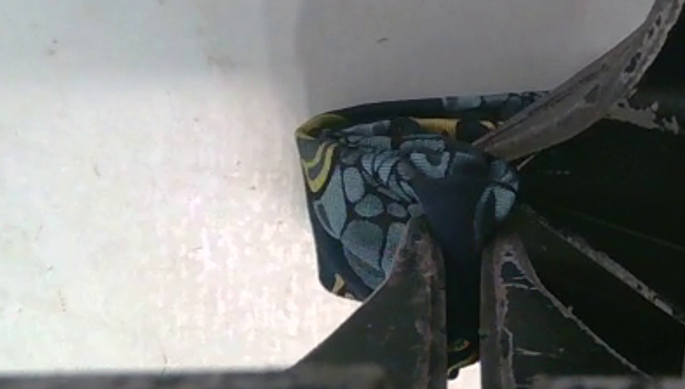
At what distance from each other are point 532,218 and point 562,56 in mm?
56

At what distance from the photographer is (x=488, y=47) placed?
183mm

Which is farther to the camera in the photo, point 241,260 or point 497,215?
point 241,260

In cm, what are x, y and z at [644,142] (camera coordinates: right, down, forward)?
(5.2, -0.9, 12.2)

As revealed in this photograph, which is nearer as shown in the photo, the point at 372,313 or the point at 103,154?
the point at 372,313

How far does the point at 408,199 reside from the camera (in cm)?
14.6

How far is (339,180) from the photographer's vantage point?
0.166 metres

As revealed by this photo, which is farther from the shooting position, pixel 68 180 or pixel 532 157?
pixel 68 180

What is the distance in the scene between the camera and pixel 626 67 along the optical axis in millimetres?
104

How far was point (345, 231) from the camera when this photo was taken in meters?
0.163

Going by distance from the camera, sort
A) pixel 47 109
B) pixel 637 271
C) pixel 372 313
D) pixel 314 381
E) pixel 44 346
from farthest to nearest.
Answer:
pixel 44 346
pixel 47 109
pixel 637 271
pixel 372 313
pixel 314 381

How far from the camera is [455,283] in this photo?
106 millimetres

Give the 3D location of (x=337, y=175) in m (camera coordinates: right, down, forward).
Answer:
(0.000, -0.004, 0.167)

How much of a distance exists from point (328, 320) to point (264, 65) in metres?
0.073

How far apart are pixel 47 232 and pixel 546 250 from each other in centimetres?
12.0

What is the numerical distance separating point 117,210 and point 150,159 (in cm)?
1.6

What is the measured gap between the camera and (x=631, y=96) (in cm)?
10.7

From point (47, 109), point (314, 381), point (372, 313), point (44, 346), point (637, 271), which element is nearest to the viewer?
point (314, 381)

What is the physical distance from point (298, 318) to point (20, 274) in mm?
68

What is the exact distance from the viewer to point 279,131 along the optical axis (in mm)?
189

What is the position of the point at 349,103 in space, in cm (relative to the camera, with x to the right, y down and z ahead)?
(0.2, -2.3, 18.7)

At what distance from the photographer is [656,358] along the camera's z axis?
0.137 m
